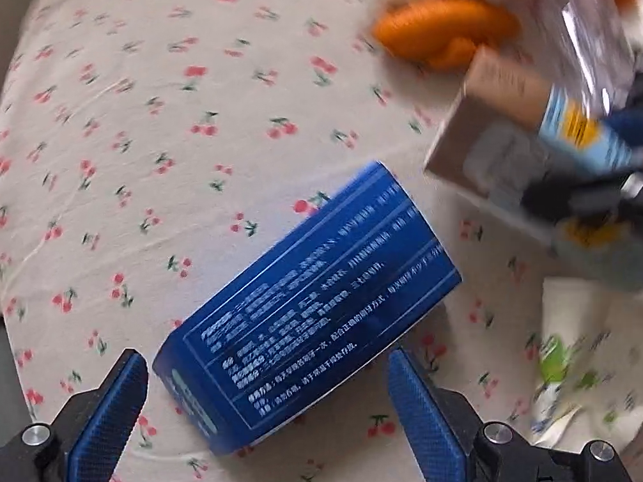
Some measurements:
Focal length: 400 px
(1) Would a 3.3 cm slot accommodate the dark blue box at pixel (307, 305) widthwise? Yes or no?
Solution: No.
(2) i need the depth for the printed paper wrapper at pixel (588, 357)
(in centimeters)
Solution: 12.2 cm.
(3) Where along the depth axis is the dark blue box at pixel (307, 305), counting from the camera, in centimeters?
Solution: Around 14.2 cm.
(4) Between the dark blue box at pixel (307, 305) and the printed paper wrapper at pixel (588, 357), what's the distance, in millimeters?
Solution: My estimate is 127 mm.
